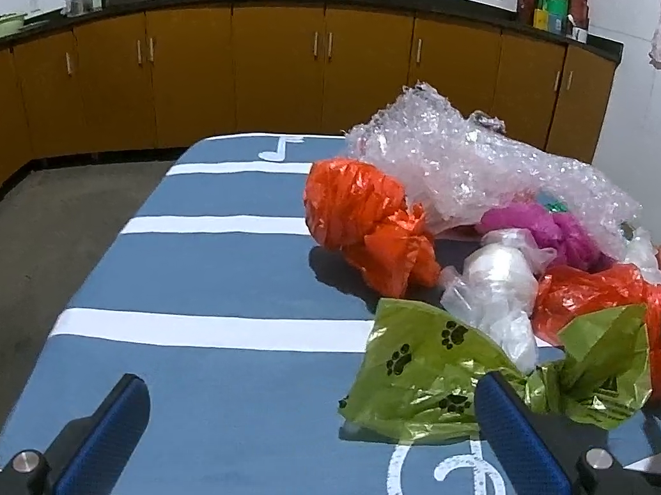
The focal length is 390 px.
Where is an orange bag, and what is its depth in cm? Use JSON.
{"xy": [357, 214], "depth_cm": 24.5}
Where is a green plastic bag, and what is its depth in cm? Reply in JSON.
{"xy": [602, 378], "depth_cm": 14.9}
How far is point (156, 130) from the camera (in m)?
1.610
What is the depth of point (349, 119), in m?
1.634
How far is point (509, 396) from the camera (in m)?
0.090
